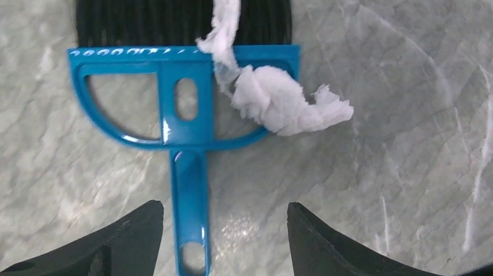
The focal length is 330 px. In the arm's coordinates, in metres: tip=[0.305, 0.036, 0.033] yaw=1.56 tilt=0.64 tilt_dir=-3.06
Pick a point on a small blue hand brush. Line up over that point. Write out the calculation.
Small blue hand brush: at (142, 25)
Spot straight below the gripper: (228, 192)
Offset right in the picture: about -0.038 m
Offset up in the picture: about 0.082 m
Picture right, in the arm's axes = (cos(yaw), sin(yaw)) = (cos(1.56), sin(1.56)) = (0.011, 1.000)
Picture up, in the arm's axes = (-sin(yaw), cos(yaw)) = (-1.000, 0.011)
Move = offset right * picture right + offset up * picture up = -0.038 * (0.011, 1.000) + 0.082 * (-1.000, 0.011) = (-0.082, -0.037) m
Target = tip + move = (0.305, 0.036) + (-0.082, -0.037) = (0.223, -0.001) m
Distance to move = sqrt((-0.082)^2 + (-0.037)^2) = 0.090 m
Lined up to begin with (within 0.02 m)? 0.090 >= 0.02, so no
